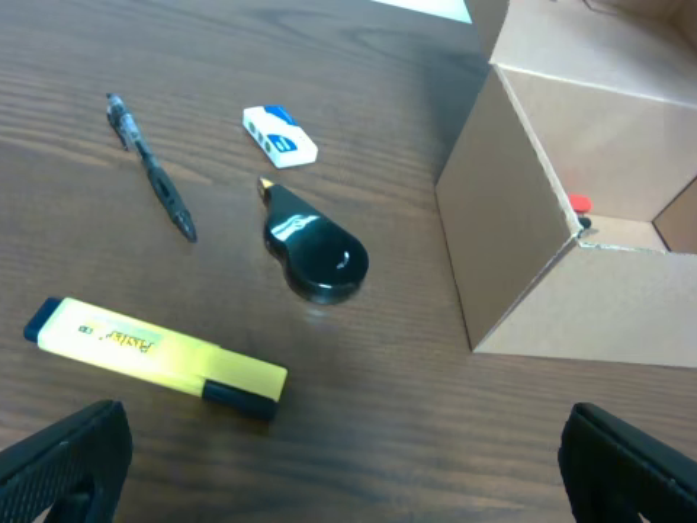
Euclidean distance to the gripper's fingertips: which is smaller, that of the eraser located at column 285, row 143 or that of the pen located at column 116, row 114? Name the object. Format: JSON -> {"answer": "eraser"}
Given that the highlighter located at column 84, row 333 won't move, must the eraser located at column 285, row 143 go left or right to reach it? Format: JSON -> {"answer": "left"}
With respect to the camera, is the eraser located at column 285, row 143 moved farther or closer when it's brought to the highlighter located at column 84, row 333? Format: JSON -> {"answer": "closer"}
